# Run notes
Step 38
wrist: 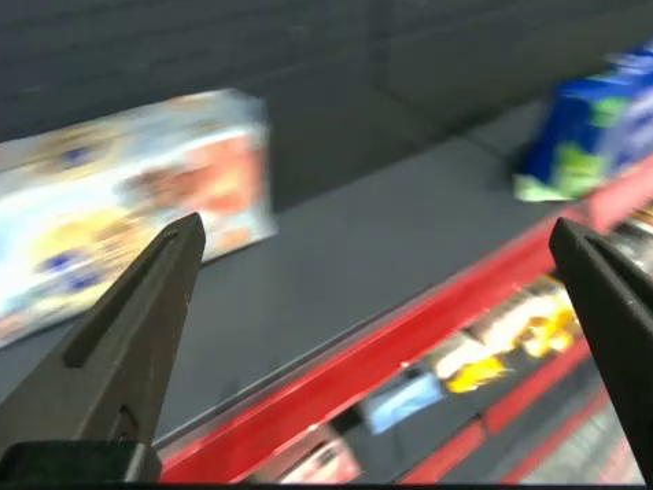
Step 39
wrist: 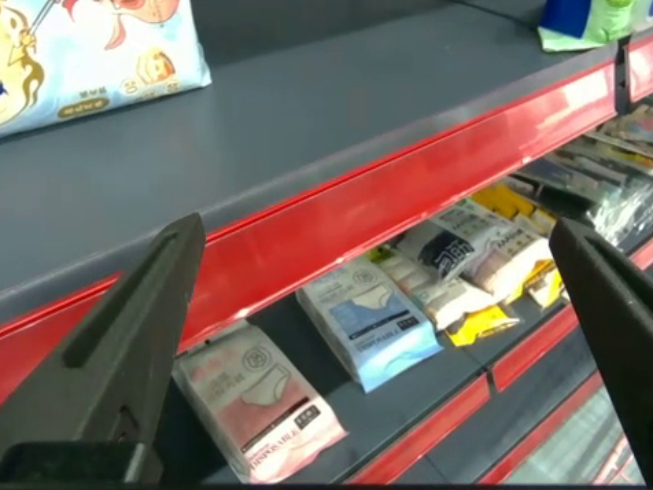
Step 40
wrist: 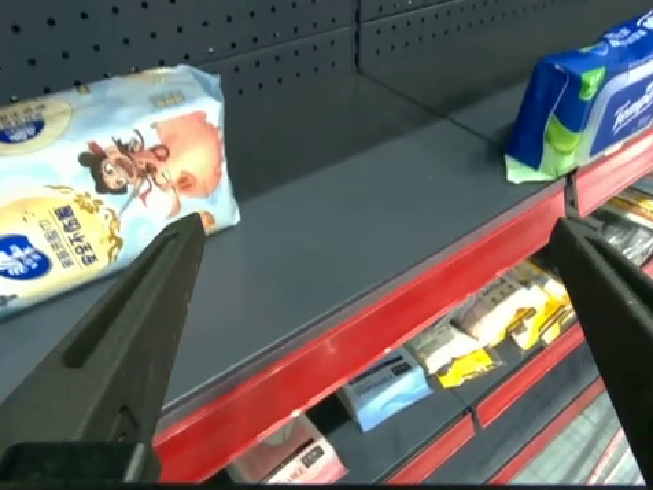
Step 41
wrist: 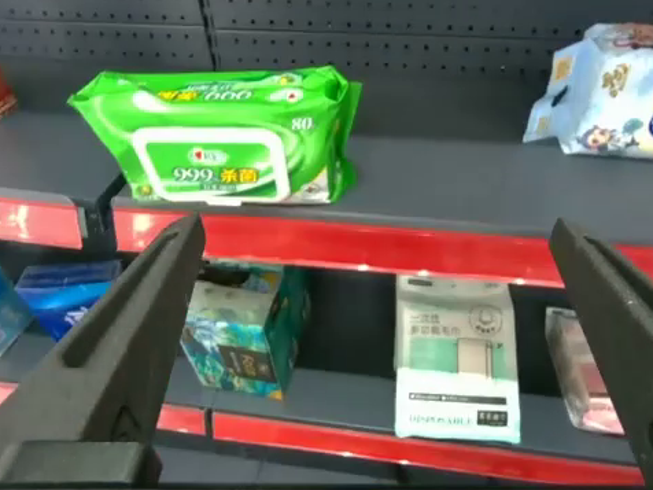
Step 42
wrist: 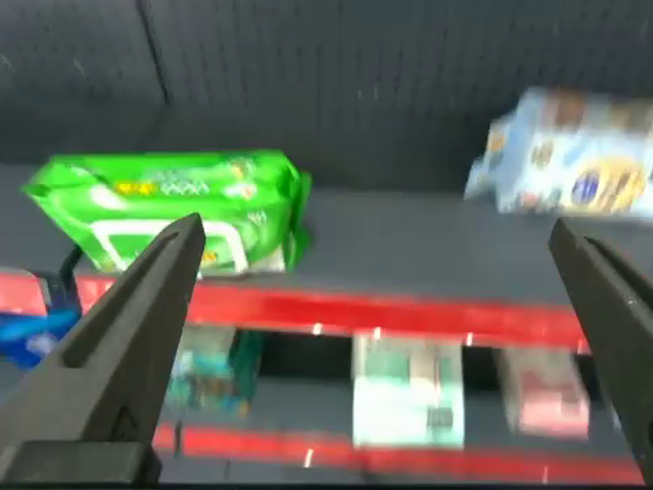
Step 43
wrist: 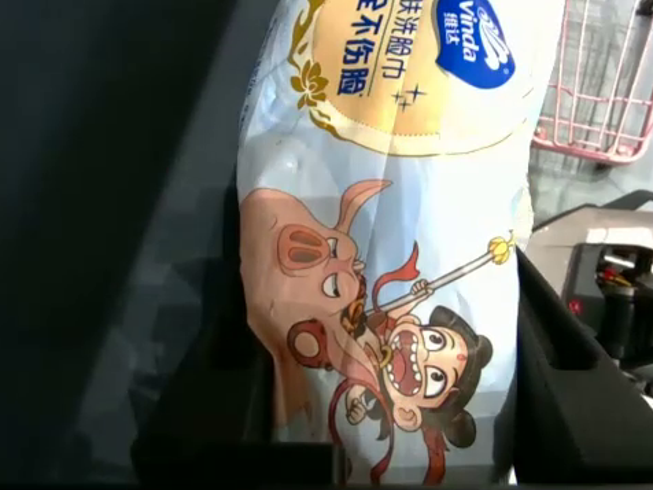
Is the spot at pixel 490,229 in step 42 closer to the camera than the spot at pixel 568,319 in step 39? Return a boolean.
true
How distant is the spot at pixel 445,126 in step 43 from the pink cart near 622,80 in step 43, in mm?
1320 mm
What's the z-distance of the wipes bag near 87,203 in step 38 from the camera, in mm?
272 mm
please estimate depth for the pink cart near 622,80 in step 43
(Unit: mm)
1113 mm
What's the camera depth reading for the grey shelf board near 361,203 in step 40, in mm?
363 mm
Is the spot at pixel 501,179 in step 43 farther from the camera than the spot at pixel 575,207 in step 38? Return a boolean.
false
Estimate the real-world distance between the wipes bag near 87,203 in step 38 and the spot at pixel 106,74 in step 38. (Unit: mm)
220 mm
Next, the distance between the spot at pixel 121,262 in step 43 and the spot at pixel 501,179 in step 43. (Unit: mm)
176 mm
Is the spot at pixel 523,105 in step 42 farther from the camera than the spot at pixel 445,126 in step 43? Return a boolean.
true
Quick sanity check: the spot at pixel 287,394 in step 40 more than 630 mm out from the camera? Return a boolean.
false
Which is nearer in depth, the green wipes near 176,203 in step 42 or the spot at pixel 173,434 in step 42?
the green wipes near 176,203 in step 42
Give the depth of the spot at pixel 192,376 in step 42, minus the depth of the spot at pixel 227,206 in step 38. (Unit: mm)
335 mm
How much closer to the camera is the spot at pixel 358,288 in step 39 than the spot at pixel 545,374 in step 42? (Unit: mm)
96 mm
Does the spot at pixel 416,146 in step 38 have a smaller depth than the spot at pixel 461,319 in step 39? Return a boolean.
true
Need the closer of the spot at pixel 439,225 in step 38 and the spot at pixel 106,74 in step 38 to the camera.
the spot at pixel 439,225 in step 38
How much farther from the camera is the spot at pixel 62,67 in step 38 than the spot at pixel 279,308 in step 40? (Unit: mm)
125 mm
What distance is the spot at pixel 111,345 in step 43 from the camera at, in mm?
199 mm
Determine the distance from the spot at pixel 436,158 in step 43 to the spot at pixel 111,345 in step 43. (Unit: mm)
173 mm
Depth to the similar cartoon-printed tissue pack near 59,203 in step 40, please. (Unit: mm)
263 mm
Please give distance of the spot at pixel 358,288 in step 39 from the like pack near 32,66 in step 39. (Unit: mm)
473 mm
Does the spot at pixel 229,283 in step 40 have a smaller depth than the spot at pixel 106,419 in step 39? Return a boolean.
false
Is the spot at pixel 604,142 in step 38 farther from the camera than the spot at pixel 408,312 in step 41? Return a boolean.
false
